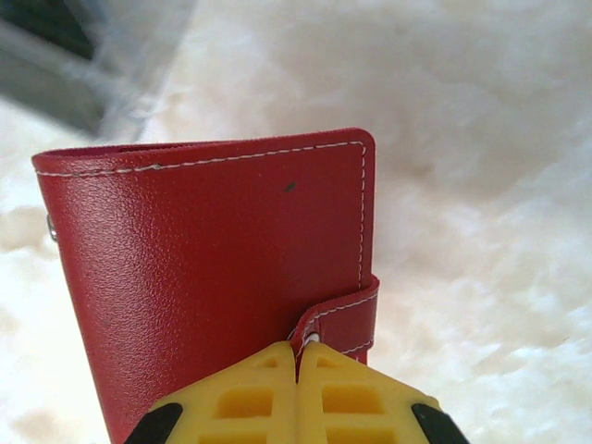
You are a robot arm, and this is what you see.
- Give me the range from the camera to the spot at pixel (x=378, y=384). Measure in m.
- 0.070 meters
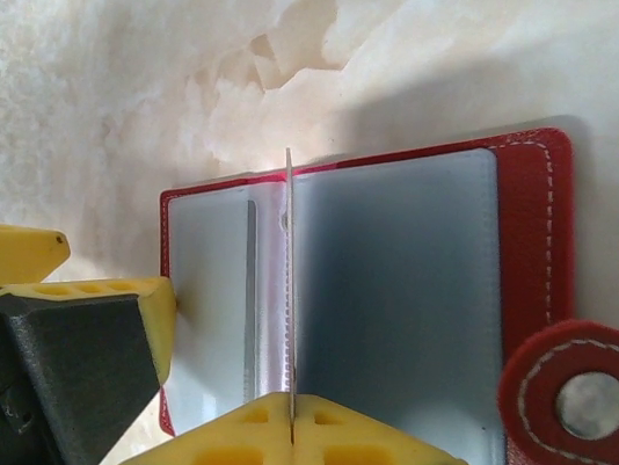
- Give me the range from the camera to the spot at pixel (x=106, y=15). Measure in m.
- 0.251 meters
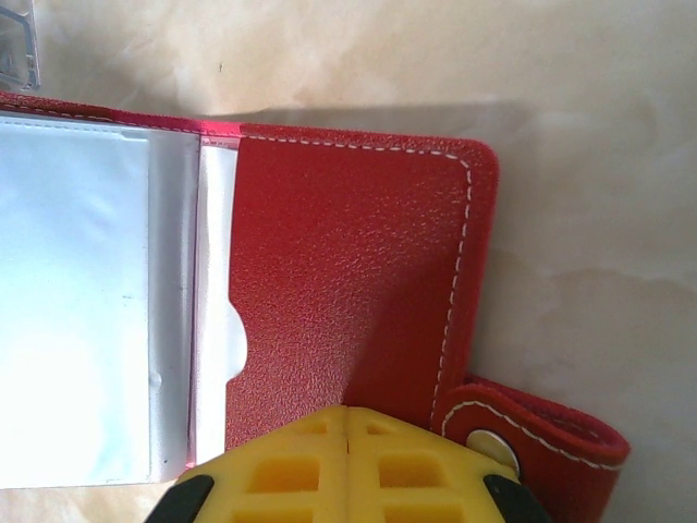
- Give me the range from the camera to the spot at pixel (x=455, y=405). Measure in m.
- 0.074 meters
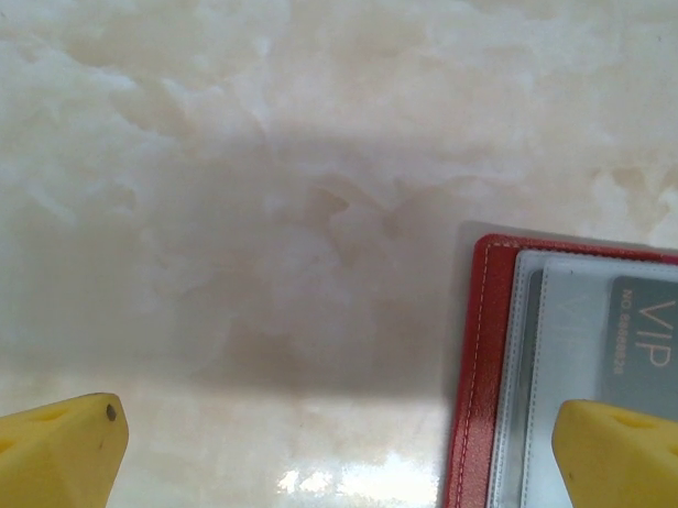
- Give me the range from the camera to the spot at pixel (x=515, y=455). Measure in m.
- 0.136 meters
